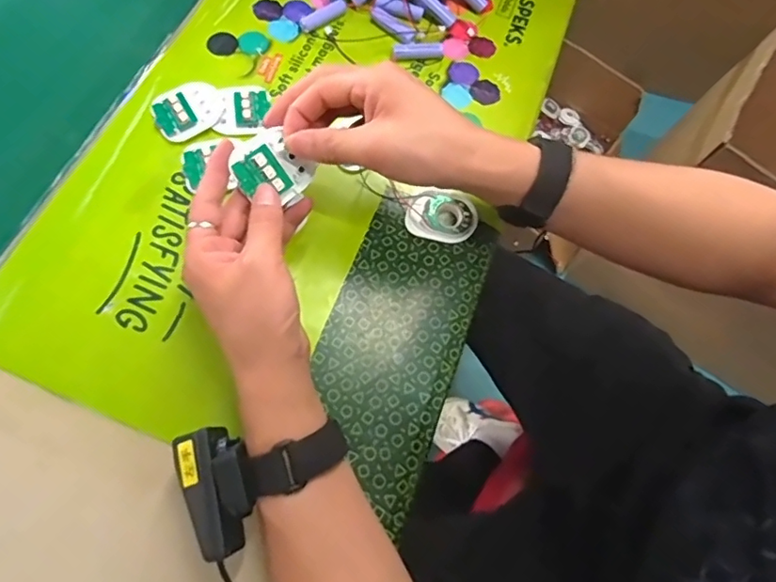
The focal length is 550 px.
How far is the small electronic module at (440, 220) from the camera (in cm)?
44.6
